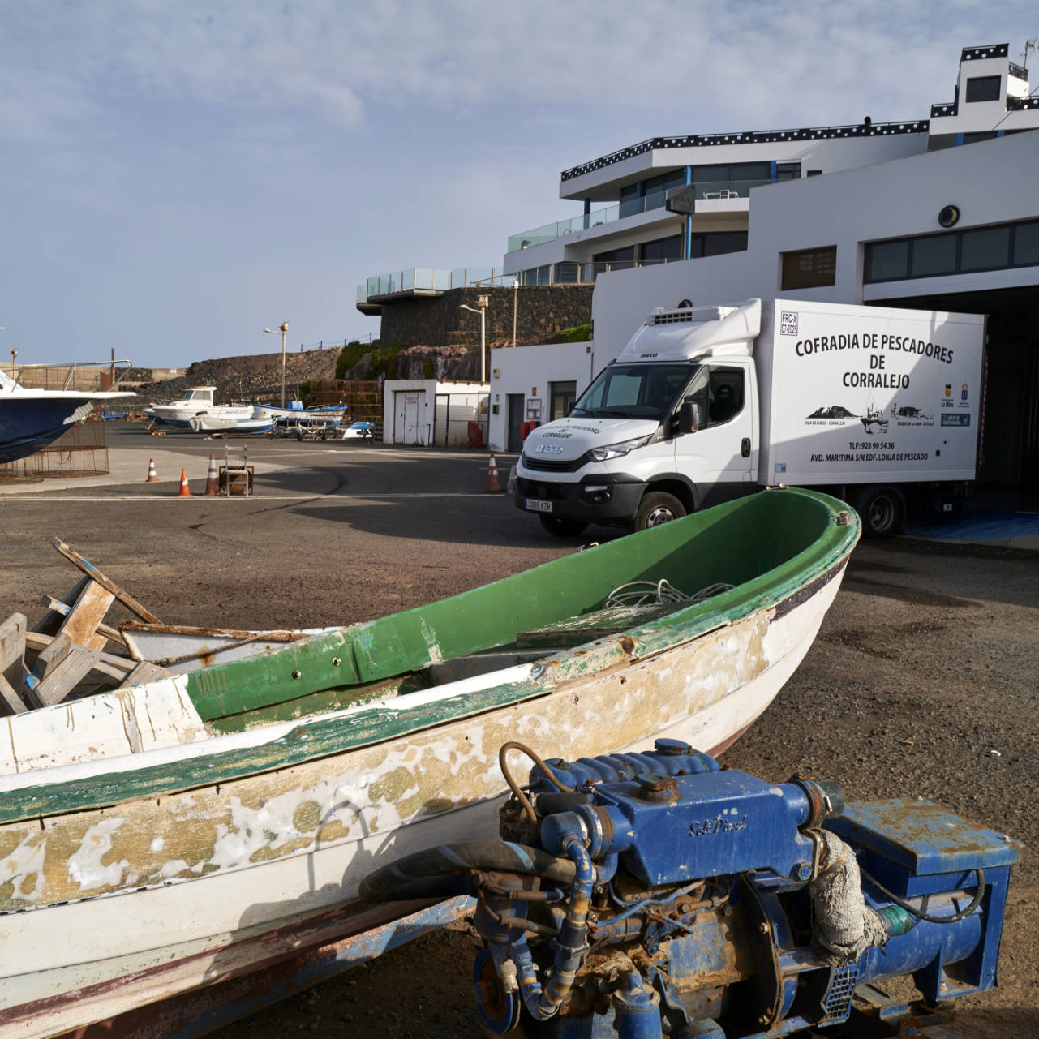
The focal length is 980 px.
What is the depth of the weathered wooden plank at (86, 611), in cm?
537.1
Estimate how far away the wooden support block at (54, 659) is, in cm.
495.3
